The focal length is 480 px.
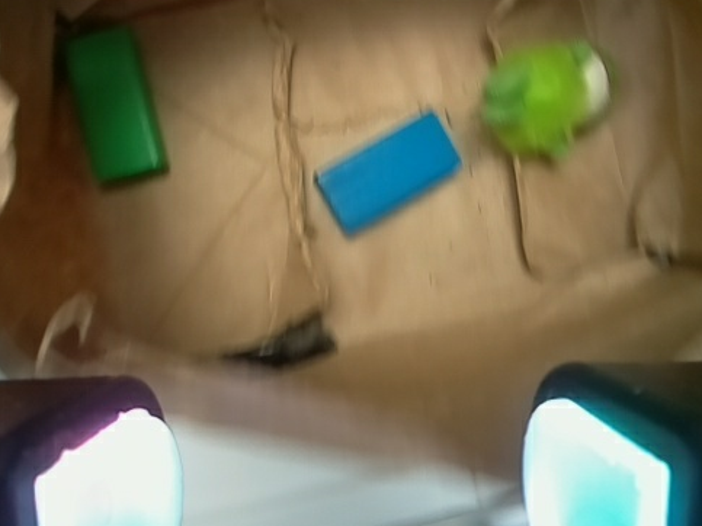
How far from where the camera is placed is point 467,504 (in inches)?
8.83

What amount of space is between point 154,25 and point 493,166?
185 mm

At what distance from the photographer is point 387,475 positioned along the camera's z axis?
0.224 meters

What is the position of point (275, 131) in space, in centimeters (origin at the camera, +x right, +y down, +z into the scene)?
(-3.7, -6.5, 23.3)

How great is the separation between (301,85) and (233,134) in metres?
0.042

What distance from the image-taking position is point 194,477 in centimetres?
22.2

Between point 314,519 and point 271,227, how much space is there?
138 mm

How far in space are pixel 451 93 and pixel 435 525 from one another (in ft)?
0.678

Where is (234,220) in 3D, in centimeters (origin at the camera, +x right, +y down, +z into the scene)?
(-5.6, -2.1, 23.1)

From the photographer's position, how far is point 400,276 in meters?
0.235

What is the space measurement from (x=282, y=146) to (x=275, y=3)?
0.074 metres

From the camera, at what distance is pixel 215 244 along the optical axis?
0.754ft

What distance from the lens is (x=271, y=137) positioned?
23.3 centimetres

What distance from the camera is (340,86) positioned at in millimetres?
236

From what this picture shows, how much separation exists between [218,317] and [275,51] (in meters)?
0.134

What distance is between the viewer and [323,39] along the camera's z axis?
0.772 ft

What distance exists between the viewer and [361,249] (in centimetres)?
23.5

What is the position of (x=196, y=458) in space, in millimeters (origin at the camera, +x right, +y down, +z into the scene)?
(-71, 91, 223)
